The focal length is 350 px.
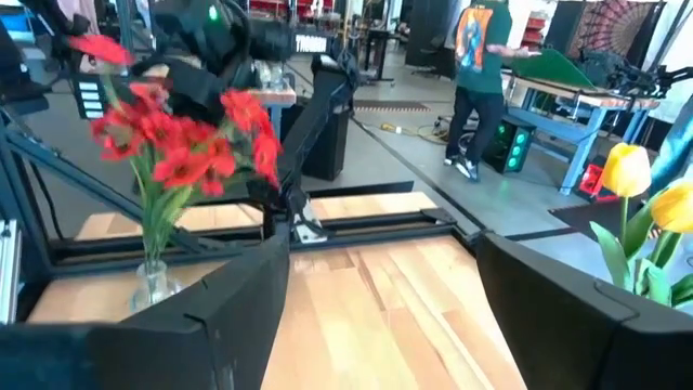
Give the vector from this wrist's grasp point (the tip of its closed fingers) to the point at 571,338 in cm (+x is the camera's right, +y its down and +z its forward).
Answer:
(3.3, 0.9, -4.3)

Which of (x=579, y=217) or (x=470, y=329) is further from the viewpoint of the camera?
(x=579, y=217)

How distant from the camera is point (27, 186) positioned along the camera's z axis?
474 mm

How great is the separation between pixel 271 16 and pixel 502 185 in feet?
9.876

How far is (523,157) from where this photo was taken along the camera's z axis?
10.752 feet

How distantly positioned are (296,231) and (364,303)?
179 millimetres

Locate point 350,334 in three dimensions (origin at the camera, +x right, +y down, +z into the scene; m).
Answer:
(0.009, 0.201, 0.496)

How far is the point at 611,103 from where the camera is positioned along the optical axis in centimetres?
268.5

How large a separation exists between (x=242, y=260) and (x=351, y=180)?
270.9cm

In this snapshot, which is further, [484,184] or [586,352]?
[484,184]

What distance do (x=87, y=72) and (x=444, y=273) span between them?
6.126ft

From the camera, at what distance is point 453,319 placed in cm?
54.0

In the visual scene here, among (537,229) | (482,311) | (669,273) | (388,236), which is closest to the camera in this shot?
(669,273)

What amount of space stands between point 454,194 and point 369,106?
94.14 inches

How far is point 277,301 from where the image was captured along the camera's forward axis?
0.306 feet

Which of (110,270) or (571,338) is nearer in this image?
(571,338)

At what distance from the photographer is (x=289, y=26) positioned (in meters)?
0.452

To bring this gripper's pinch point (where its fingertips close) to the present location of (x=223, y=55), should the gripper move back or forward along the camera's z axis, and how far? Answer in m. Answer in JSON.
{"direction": "forward", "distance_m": 0.282}

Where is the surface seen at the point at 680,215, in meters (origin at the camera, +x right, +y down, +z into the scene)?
(0.251, 0.017, 0.259)

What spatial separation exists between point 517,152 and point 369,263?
10.080ft

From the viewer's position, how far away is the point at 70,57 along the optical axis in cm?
163.3

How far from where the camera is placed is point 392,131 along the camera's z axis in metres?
4.045

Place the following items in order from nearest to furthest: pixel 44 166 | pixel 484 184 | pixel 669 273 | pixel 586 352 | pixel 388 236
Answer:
pixel 586 352 < pixel 669 273 < pixel 44 166 < pixel 388 236 < pixel 484 184

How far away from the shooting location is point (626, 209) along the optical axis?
1.082ft

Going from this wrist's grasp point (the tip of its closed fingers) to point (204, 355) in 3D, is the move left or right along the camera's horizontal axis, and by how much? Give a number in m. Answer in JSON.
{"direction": "left", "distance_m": 0.034}

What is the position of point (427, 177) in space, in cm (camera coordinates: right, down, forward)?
(71.9, -13.4, 303.6)

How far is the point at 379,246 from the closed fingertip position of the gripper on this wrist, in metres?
0.587
